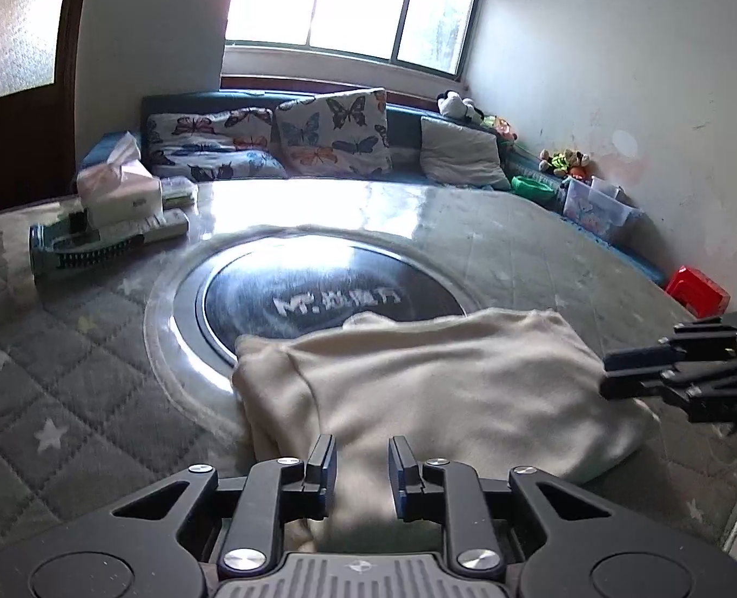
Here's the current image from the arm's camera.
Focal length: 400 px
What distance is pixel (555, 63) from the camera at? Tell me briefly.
Pixel (555, 63) is at a depth of 232 cm.
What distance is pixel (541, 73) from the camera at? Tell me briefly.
Pixel (541, 73) is at a depth of 246 cm.
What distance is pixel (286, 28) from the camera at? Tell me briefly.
Pixel (286, 28) is at a depth of 240 cm.
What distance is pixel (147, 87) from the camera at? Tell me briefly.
Pixel (147, 87) is at a depth of 161 cm.
